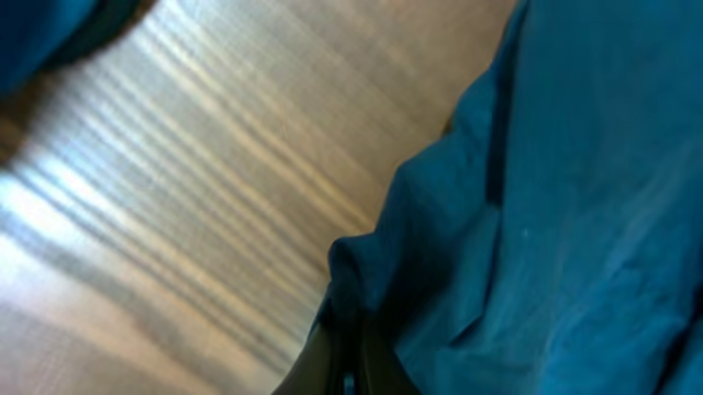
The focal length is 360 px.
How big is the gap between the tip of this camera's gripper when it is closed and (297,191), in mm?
91

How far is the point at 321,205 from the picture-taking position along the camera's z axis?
179 mm

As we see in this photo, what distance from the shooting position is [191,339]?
18.2 cm

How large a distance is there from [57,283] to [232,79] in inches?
4.81

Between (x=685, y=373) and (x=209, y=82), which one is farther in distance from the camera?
(x=685, y=373)

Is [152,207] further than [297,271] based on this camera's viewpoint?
No

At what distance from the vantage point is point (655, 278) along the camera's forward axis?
24.2cm

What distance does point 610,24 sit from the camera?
0.582 feet

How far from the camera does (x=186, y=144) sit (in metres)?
0.16

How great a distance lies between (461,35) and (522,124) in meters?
0.05

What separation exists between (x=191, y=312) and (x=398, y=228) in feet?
0.37

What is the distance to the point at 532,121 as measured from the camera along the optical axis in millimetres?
181

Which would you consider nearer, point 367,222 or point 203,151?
point 203,151

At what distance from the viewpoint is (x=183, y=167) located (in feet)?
0.52

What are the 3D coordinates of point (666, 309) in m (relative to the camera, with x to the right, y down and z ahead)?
(0.225, 0.080, 0.252)

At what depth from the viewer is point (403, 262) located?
0.592 feet

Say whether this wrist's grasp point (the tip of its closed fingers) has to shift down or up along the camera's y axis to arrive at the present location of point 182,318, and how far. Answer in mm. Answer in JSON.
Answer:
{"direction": "down", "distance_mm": 27}

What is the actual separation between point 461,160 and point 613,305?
159 millimetres

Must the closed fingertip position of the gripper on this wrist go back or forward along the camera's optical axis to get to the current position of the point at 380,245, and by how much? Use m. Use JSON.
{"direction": "forward", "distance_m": 0.082}

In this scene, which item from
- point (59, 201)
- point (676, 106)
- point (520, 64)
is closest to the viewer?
point (59, 201)

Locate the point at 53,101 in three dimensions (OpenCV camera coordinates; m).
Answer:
(-0.121, -0.039, 0.142)

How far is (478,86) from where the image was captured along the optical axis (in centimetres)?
17.8

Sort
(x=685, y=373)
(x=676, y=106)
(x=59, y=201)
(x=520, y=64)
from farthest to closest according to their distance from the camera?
1. (x=685, y=373)
2. (x=676, y=106)
3. (x=520, y=64)
4. (x=59, y=201)

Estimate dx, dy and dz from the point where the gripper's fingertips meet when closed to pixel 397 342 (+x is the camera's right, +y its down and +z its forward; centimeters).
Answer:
(2.5, 4.4, 9.7)

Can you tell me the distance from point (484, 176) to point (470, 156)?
13mm

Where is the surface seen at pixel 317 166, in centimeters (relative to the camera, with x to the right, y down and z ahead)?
(-1.7, -1.6, 17.4)

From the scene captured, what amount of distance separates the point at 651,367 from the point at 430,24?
298 mm
